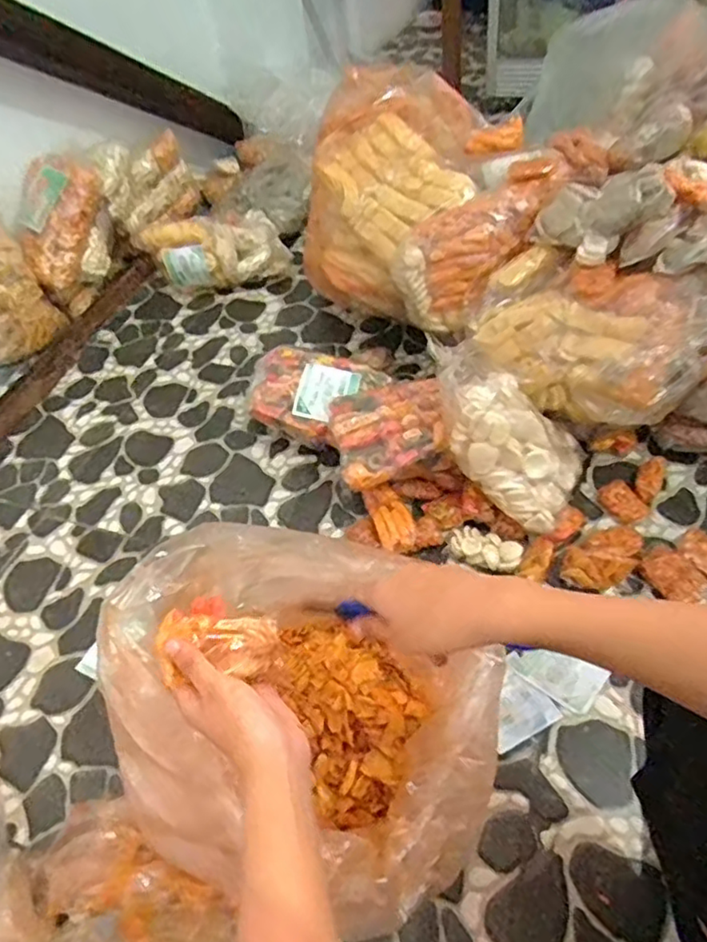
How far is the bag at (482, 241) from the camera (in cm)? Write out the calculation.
Edges: (547, 148), (412, 323)
Actual span ≈ 34.2 cm
Span in the image = √((547 − 412)² + (323 − 148)²) = 221 px
Focal length ≈ 620 px
Depth = focal length × actual span / span in the image = 620 × 34.2 / 221 = 95.9 cm
